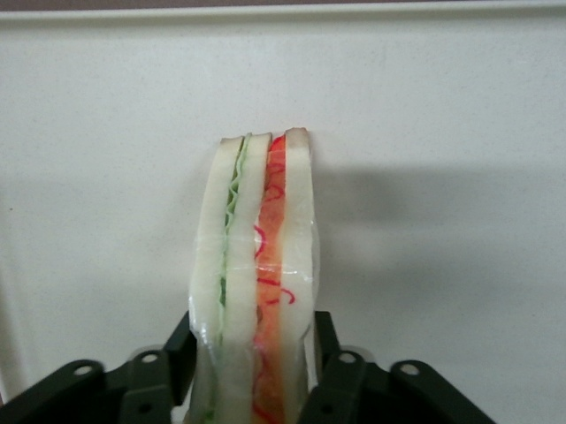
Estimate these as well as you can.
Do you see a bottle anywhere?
no
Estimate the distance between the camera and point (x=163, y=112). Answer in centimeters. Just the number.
17.8
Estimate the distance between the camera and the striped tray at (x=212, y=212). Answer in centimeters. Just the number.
striped tray not visible
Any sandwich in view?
yes
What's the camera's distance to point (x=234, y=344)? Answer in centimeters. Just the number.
12.0
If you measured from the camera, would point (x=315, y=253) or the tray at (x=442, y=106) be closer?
point (x=315, y=253)
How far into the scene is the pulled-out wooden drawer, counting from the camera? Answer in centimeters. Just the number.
not visible
